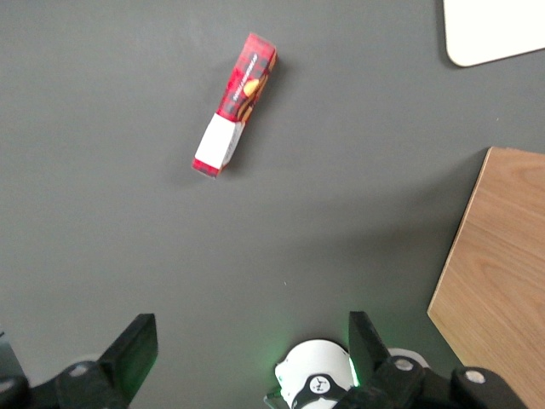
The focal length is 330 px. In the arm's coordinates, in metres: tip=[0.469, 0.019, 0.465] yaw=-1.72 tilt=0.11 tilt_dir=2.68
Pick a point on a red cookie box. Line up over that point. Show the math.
Red cookie box: pixel (237, 104)
Going straight down, the gripper lands at: (274, 170)
Offset right in the picture ~ -0.050 m
Offset up in the picture ~ 0.112 m
Picture right, in the arm's axes = (cos(yaw), sin(yaw)) = (cos(-1.72), sin(-1.72)) = (-0.149, -0.989)
Picture up, in the arm's axes = (-sin(yaw), cos(yaw)) = (0.989, -0.149)
Move = offset right * picture right + offset up * picture up = -0.050 * (-0.149, -0.989) + 0.112 * (0.989, -0.149) = (0.118, 0.033) m
Goal = tip + move = (0.469, 0.019) + (0.118, 0.033) = (0.587, 0.052) m
Distance to move = sqrt(0.118**2 + 0.033**2) = 0.123 m
Lined up before the move (within 0.02 m)? 0.123 >= 0.02, so no
